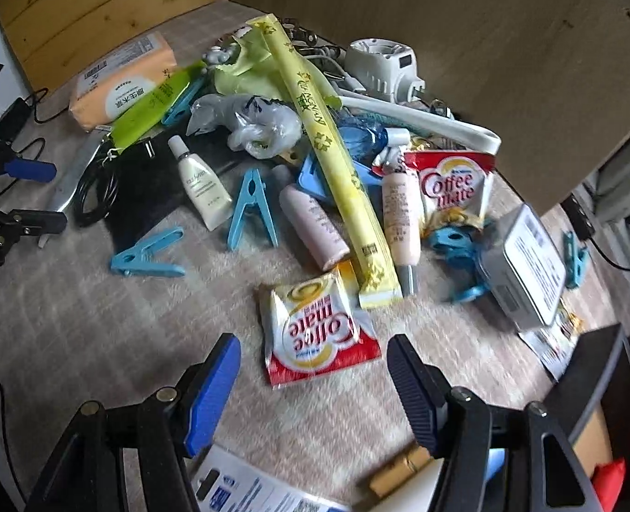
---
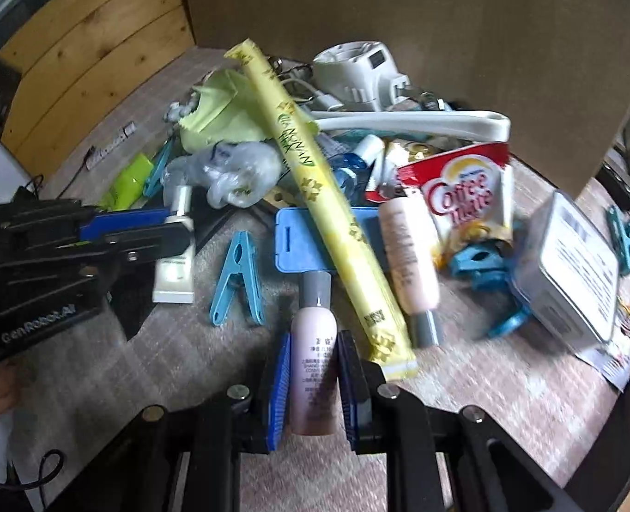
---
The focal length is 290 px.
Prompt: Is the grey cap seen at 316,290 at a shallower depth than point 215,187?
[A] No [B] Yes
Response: [B]

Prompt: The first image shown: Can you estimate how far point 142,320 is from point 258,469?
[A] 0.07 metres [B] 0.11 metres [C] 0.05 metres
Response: [B]

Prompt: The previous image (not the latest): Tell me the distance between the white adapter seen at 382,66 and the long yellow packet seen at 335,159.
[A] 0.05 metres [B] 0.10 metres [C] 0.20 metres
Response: [B]

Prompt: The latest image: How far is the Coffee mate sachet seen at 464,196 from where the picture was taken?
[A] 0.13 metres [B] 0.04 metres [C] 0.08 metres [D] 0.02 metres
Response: [A]

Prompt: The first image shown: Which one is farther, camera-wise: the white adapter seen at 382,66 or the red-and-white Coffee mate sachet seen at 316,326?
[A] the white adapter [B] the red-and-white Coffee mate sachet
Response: [A]

